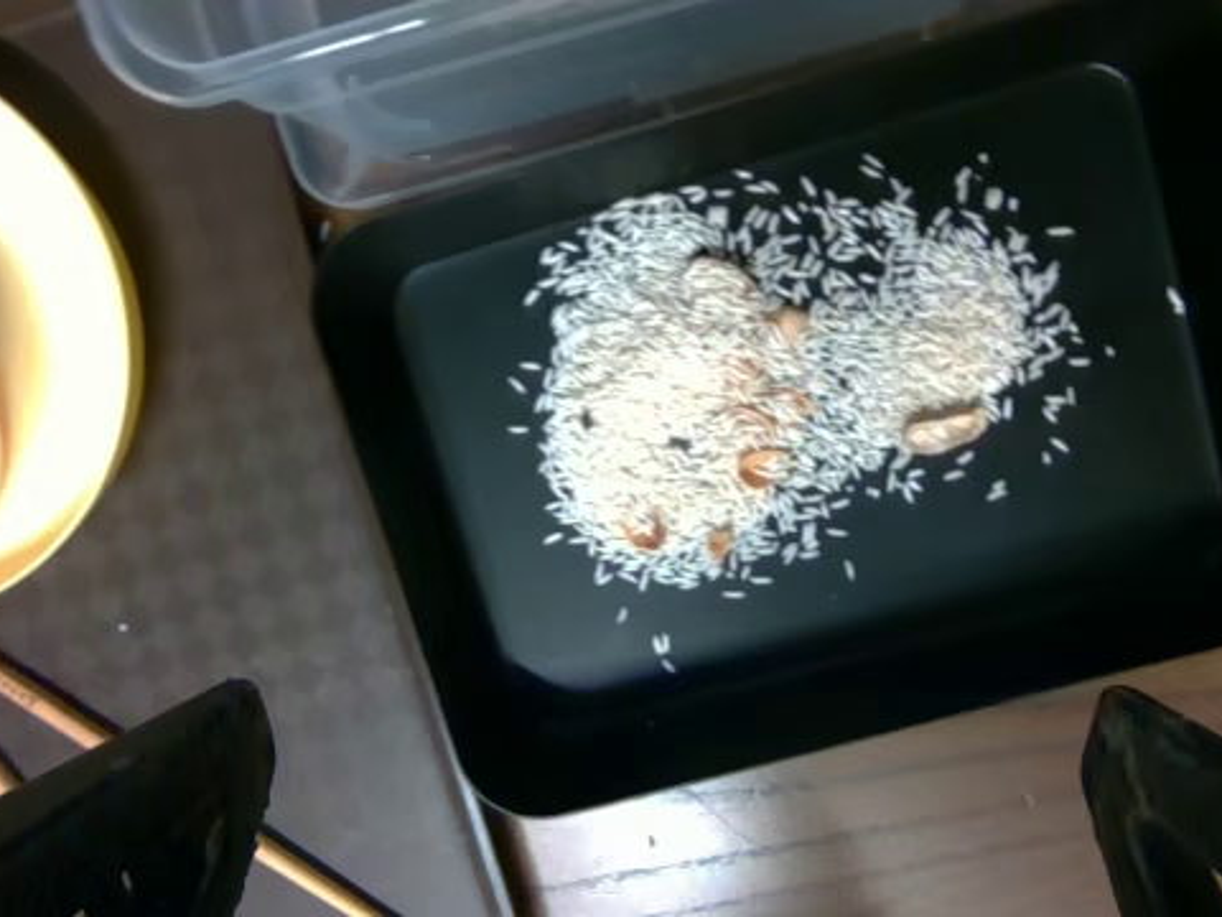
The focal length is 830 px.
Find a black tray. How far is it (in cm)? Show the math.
Position in the image: (1164, 548)
Edge pixels: (762, 97), (921, 718)
Size in pixels = sqrt((921 - 762)^2 + (718 - 97)^2) = 641 px
Physical size ≈ 19.1 cm
Distance = focal length * physical size / size in pixels = 830 * 19.1 / 641 = 24.7 cm
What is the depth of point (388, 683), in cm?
28.9
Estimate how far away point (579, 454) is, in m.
0.276
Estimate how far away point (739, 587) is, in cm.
28.1
